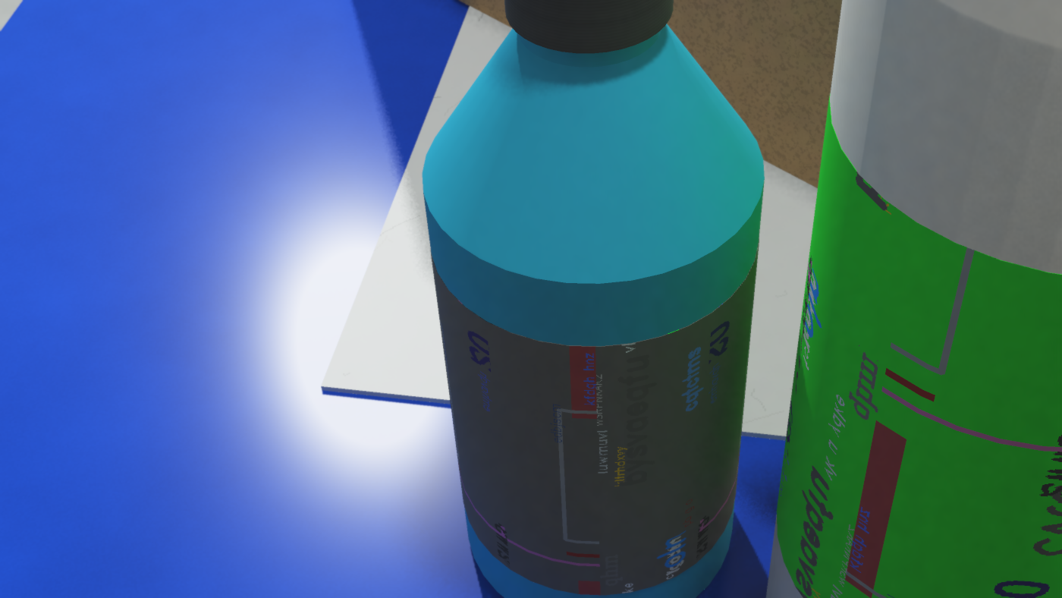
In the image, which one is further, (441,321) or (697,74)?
(441,321)

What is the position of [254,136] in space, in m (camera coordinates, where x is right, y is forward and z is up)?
(-0.095, 0.473, 0.056)

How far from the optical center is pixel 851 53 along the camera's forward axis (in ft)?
0.669

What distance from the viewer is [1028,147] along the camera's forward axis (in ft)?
0.594

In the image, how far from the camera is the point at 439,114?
47.5 centimetres

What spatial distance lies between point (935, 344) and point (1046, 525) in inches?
1.67

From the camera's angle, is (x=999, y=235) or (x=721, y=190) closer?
(x=999, y=235)

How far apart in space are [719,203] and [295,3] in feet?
1.064

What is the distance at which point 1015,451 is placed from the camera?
218 mm

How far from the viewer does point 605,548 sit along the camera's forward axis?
0.302 m

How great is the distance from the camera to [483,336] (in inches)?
10.53

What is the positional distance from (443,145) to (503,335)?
0.038 meters

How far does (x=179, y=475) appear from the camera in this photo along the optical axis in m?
0.367

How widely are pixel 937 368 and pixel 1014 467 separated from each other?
0.022 m

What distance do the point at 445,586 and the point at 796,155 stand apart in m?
0.185

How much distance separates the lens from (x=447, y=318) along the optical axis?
279 millimetres

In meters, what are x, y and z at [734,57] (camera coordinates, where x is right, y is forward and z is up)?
(0.064, 0.433, 0.076)

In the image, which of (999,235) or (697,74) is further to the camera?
(697,74)

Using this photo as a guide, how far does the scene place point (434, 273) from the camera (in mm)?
280

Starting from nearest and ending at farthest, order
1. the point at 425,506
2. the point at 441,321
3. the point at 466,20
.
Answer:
1. the point at 441,321
2. the point at 425,506
3. the point at 466,20

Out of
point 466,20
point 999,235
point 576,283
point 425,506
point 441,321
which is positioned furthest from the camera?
point 466,20

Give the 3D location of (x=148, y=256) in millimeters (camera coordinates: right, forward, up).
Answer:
(-120, 431, 13)

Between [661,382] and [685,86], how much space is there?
0.191 feet
